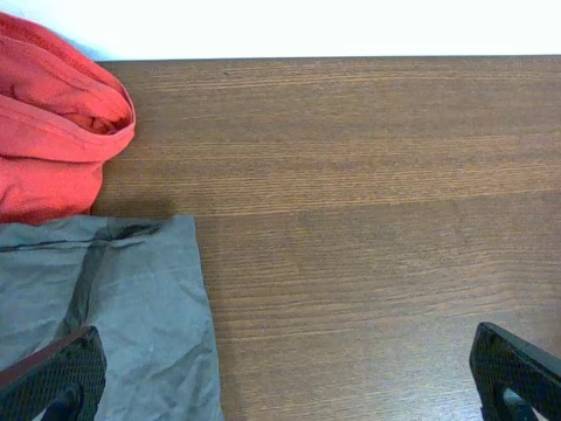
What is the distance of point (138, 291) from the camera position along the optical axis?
0.267 metres

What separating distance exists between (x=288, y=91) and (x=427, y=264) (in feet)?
0.669

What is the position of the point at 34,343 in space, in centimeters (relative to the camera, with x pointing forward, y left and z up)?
(25.7, 16.6, -8.9)

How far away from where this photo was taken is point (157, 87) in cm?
34.4

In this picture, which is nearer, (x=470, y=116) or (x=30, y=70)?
(x=30, y=70)

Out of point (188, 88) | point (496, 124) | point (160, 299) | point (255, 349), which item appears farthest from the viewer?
point (496, 124)

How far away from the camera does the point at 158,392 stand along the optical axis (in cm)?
27.0

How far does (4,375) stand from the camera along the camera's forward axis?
6.9cm

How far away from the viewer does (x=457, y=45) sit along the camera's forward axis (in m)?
0.367

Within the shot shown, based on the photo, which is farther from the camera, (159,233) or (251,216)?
(251,216)

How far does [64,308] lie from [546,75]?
0.496m

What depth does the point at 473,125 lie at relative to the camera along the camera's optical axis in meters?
0.369

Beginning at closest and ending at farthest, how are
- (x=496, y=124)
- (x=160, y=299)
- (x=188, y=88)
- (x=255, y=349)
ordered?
1. (x=160, y=299)
2. (x=255, y=349)
3. (x=188, y=88)
4. (x=496, y=124)

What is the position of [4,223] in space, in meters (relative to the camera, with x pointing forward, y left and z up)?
(0.278, 0.200, -0.010)

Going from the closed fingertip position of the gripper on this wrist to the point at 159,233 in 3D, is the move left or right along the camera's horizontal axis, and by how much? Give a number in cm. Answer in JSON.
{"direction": "left", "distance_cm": 8.9}

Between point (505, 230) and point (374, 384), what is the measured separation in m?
0.188

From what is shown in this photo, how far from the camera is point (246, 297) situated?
316 mm

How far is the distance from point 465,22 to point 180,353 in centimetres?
36.8

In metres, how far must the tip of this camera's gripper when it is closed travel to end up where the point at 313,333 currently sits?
0.233

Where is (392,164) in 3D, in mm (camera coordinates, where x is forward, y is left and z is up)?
(353, -105, 43)

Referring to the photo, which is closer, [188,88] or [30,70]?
[30,70]

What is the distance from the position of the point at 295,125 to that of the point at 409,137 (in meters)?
0.111

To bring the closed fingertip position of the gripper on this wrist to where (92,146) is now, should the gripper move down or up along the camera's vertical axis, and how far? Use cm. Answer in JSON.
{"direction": "up", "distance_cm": 8.4}

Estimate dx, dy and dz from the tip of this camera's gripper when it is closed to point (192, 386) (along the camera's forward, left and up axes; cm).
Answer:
(18.1, 6.6, -9.4)

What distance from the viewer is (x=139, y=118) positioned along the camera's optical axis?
1.104ft

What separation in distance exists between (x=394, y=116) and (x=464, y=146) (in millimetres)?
75

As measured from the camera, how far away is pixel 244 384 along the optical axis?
303 millimetres
